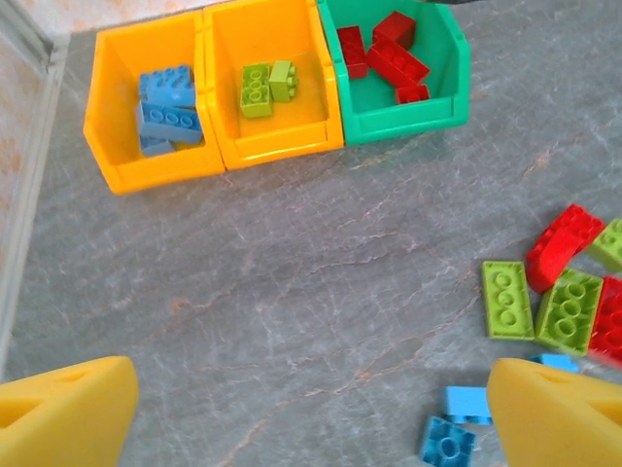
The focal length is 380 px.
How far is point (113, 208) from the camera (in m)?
0.416
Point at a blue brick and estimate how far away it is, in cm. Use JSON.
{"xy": [160, 122], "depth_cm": 39.7}
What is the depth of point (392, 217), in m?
0.368
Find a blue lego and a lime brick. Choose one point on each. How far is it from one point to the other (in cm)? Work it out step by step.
Blue lego: at (465, 401), depth ≈ 26.9 cm
Lime brick: at (508, 308), depth ≈ 31.2 cm
Difference in the image plane ≈ 7.9 cm
Depth difference = 31.2 − 26.9 = 4.3 cm
Total distance = √(difference in the image plane² + depth difference²) = √(7.9² + 4.3²) = 9.0 cm
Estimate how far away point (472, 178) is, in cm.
37.4
